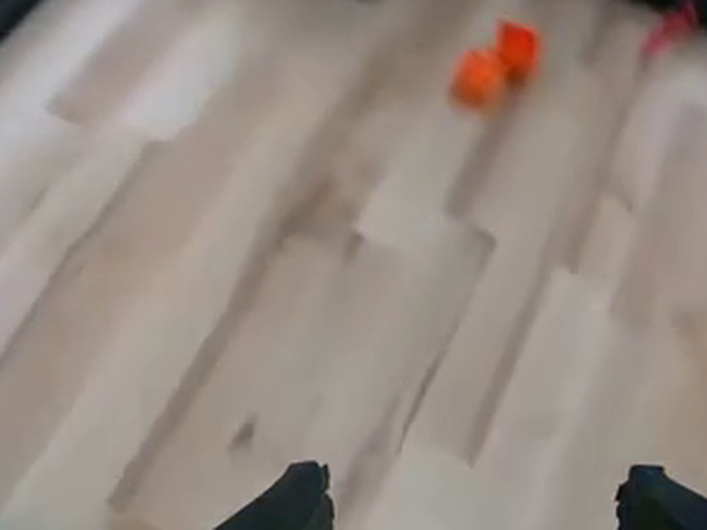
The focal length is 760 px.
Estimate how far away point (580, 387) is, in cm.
47.8
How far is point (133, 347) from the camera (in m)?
0.44
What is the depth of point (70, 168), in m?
0.48
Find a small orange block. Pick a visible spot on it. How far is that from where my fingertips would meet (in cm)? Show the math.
Where the fingertips would meet: pixel (478, 496), depth ≈ 11.0 cm
Small orange block: pixel (519, 45), depth ≈ 55.7 cm
Forward = object depth - fingertip depth = 55.7 - 11.0 = 44.7 cm
Right of the fingertips ≈ 7.2 cm
Down from the fingertips ≈ -25.6 cm
Distance = √(forward² + right² + down²) = √(44.7² + 7.2² + (-25.6)²) = 52.0 cm
